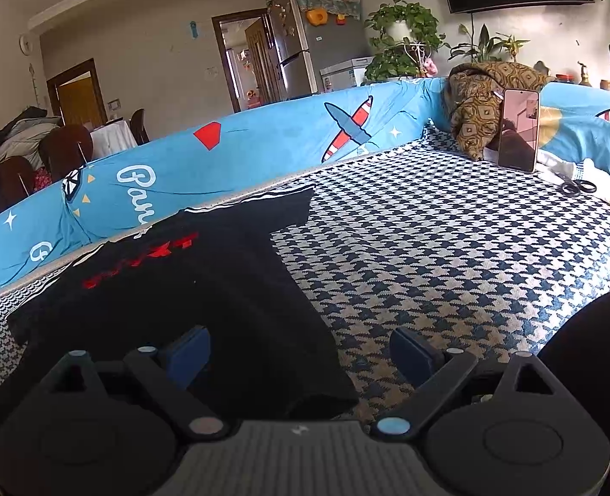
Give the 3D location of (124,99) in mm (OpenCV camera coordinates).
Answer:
(-2414, -2019, 3451)

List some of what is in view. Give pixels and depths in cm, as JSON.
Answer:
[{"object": "phone", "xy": [520, 136], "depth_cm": 45.2}, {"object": "brown patterned cloth", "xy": [482, 107], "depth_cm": 48.9}]

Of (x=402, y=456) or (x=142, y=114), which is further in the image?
(x=142, y=114)

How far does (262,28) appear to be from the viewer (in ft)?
12.661

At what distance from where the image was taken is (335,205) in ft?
1.589

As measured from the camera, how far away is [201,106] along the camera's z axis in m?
3.832

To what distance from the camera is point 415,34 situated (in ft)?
4.787

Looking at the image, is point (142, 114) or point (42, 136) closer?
point (42, 136)

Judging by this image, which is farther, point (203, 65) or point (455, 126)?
point (203, 65)

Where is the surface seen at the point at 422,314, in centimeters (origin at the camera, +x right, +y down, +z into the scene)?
(9.7, 5.4, 24.6)

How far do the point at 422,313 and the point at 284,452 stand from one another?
0.728ft

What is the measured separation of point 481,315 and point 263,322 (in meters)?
0.180

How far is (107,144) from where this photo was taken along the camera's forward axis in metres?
1.735

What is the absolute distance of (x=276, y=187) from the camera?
24.72 inches

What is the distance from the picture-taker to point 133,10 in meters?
2.941

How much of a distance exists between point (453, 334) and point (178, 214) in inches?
20.19

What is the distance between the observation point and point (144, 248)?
18.38 inches

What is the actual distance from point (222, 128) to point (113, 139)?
1643mm
